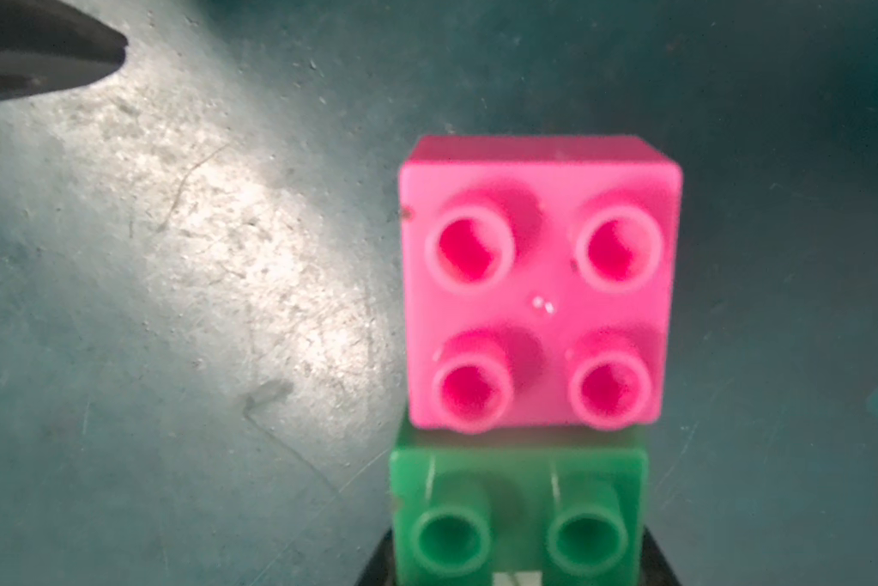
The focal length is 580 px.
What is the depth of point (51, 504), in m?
0.192
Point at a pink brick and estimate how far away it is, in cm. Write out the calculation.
Position in the image: (535, 220)
Opposite edges: (404, 284), (671, 284)
Size in pixels = 671 − 404 = 267 px
True size ≈ 3.2 cm
Depth = focal length × true size ÷ size in pixels = 580 × 3.2 ÷ 267 = 7.0 cm
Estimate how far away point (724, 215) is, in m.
0.173
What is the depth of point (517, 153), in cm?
7.0
